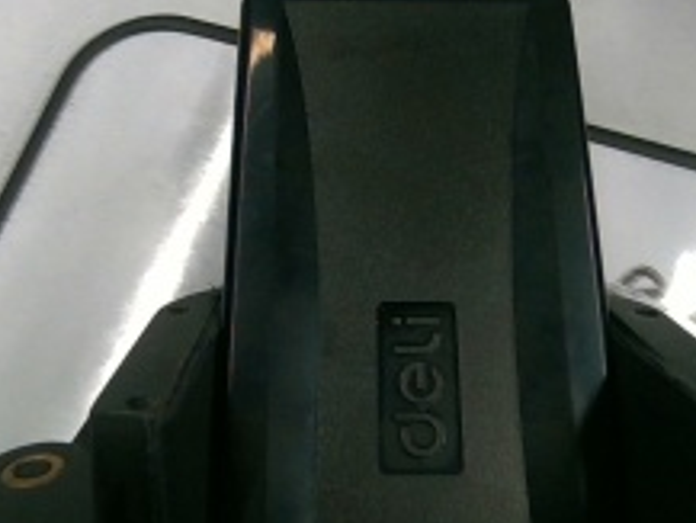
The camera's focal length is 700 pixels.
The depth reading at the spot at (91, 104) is 5.3 inches.
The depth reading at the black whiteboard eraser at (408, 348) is 3.1 inches.
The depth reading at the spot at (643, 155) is 5.1 inches.
